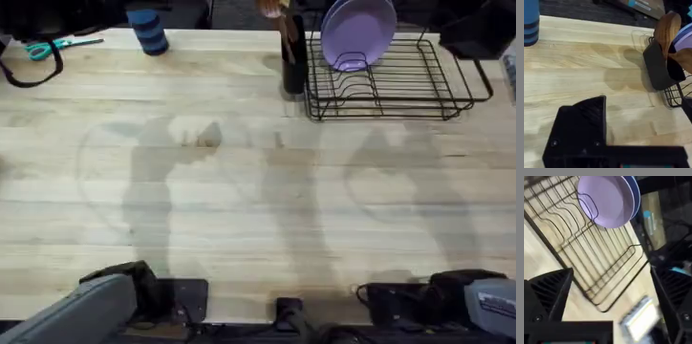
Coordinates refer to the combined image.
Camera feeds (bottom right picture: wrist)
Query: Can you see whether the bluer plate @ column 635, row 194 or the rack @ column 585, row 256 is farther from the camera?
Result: rack
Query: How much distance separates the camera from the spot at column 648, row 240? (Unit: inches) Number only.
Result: 78.7
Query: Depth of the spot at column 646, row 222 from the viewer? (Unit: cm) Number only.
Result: 192.8
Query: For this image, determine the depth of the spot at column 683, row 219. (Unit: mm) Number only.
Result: 2631
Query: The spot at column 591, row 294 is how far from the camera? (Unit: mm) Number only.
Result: 576
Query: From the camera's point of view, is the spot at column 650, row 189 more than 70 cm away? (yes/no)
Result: Yes.
